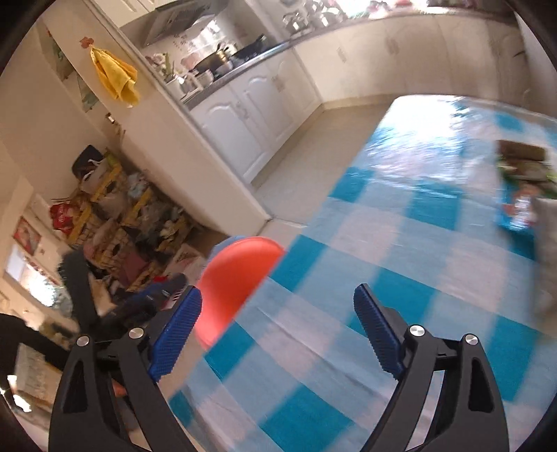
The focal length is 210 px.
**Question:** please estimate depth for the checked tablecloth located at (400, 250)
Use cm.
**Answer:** Roughly 16.7 centimeters.

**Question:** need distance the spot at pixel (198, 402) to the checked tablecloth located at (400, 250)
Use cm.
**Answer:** Roughly 25.1 centimeters.

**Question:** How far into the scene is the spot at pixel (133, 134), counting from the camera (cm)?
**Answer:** Roughly 66.3 centimeters.

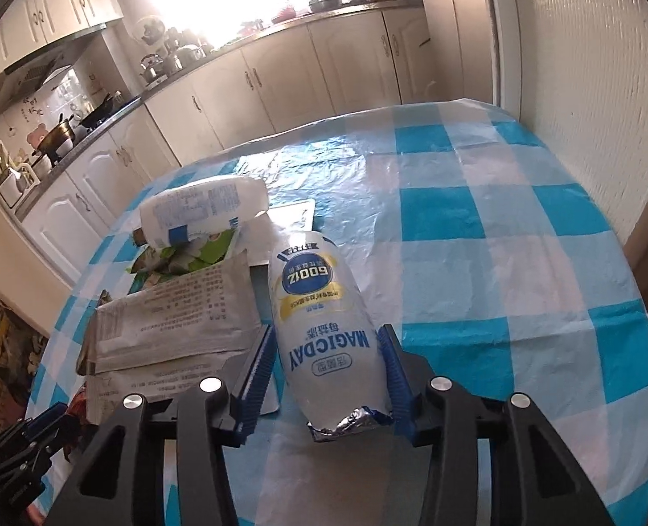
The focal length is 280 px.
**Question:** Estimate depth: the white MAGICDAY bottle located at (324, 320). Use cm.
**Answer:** Roughly 10.1 centimeters.

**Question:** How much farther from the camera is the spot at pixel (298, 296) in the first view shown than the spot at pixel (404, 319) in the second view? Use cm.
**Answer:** 5.8 centimeters.

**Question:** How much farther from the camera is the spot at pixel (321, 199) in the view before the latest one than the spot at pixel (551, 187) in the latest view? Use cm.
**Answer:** 99.0 centimeters.

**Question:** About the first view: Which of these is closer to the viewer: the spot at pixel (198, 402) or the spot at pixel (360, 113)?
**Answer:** The spot at pixel (198, 402).

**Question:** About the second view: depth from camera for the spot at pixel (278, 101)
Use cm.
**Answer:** Roughly 145.2 centimeters.

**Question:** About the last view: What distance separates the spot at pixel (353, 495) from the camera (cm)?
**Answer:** Roughly 8.5 centimeters.

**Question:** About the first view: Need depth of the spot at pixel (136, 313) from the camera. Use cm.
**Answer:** Roughly 16.1 centimeters.

